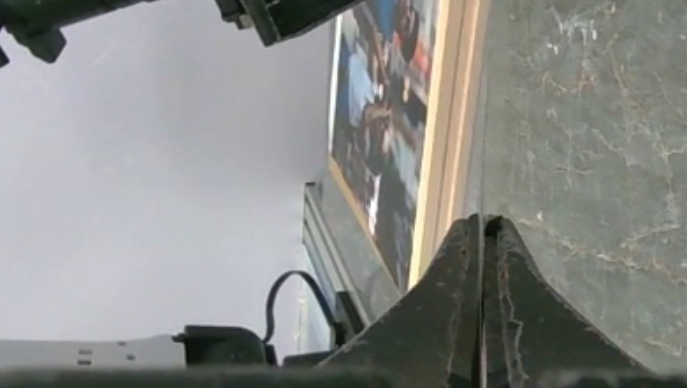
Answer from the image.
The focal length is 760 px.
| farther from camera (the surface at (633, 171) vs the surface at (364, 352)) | the surface at (633, 171) |
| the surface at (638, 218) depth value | 0.257 meters |
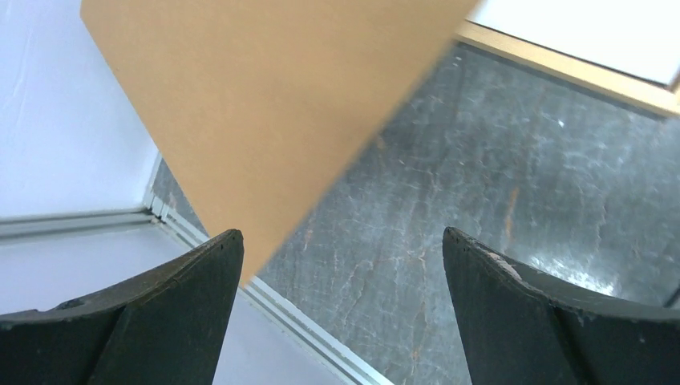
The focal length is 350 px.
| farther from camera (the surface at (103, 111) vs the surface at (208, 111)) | the surface at (103, 111) |
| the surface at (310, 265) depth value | 0.497 meters |
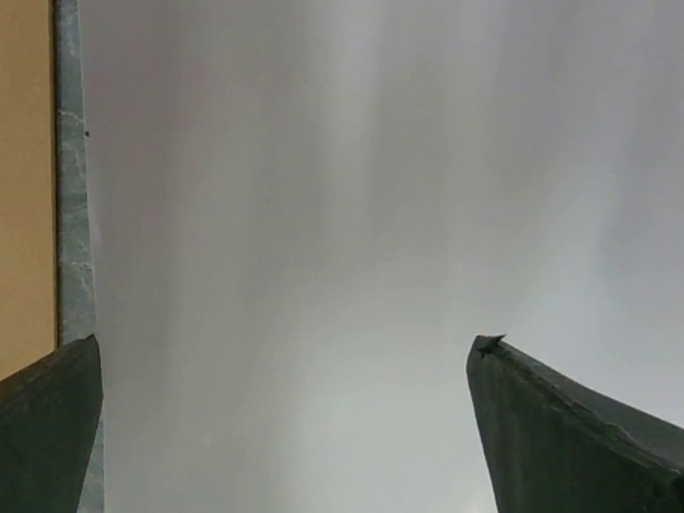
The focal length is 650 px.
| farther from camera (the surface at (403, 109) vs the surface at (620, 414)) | the surface at (403, 109) |
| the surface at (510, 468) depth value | 0.125 meters |
